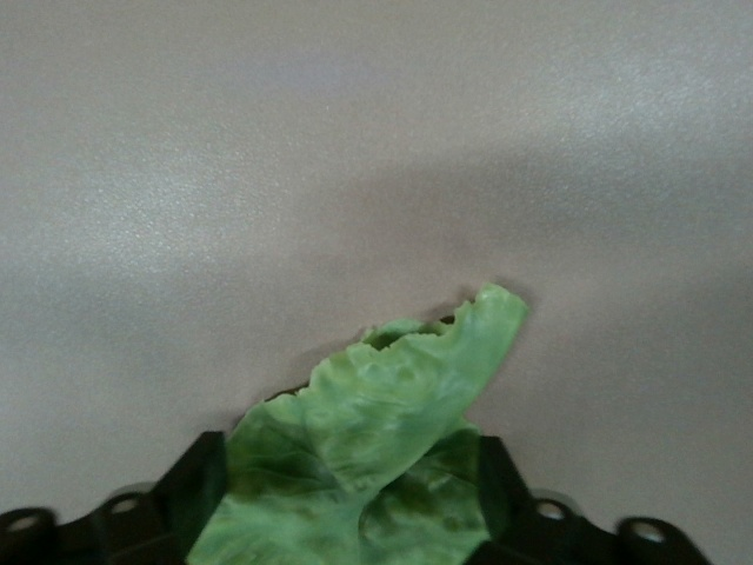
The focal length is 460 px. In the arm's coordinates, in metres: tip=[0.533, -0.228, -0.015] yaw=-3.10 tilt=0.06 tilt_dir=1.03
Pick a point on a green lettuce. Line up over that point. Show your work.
Green lettuce: pixel (377, 454)
Where the gripper would land: (351, 460)
Offset right in the image ≈ 0.011 m
Offset up in the image ≈ 0.018 m
Image right, in the arm's axes = (cos(yaw), sin(yaw)) = (cos(-3.10), sin(-3.10)) = (-0.999, -0.042)
Image up, in the arm's axes = (-sin(yaw), cos(yaw)) = (0.042, -0.999)
Move = offset right × image right + offset up × image up = 0.011 × (-0.999, -0.042) + 0.018 × (0.042, -0.999) = (-0.010, -0.018) m
Target = tip + move = (0.533, -0.228) + (-0.010, -0.018) = (0.523, -0.246) m
Distance to move = √((-0.010)² + (-0.018)²) = 0.021 m
Lined up before moving (within 0.02 m)? 0.021 ≥ 0.02, so no
